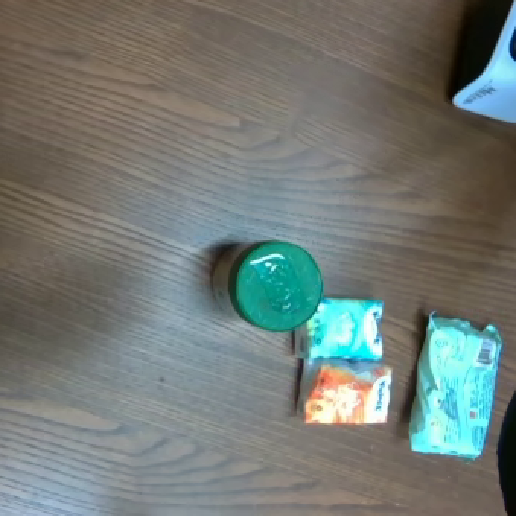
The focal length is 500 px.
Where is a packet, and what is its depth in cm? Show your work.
Position in the image: (461, 347)
Opposite edges: (444, 454), (465, 322)
Span in pixels = √((465 - 444)² + (454 - 322)²) = 134 px
Real span ≈ 11.8 cm
Distance from the camera = focal length · real span / span in pixels = 500 · 11.8 / 134 = 44.0 cm
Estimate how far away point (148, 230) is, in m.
0.427
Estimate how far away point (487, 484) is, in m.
0.469
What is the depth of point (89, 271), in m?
0.418
